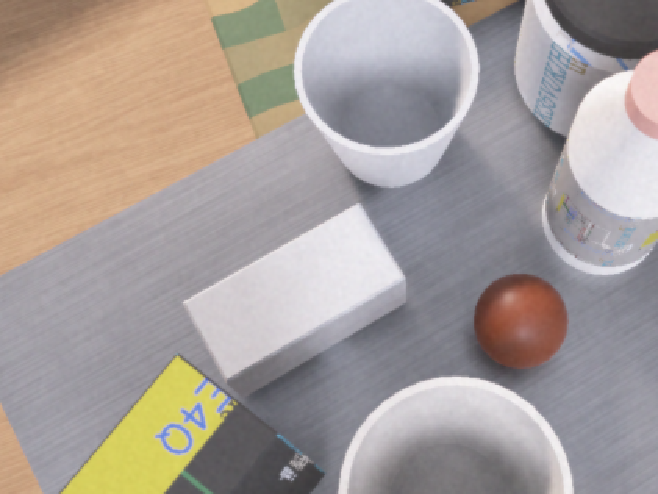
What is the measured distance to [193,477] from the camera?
1.071 feet

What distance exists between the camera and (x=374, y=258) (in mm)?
471

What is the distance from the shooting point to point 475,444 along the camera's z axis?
18.94 inches

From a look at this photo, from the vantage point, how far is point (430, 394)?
412mm

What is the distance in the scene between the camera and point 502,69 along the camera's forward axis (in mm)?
543

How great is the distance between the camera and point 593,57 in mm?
444

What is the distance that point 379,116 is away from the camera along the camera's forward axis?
537 millimetres

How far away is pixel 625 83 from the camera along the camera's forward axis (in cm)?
39.5

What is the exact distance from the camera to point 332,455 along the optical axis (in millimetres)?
499
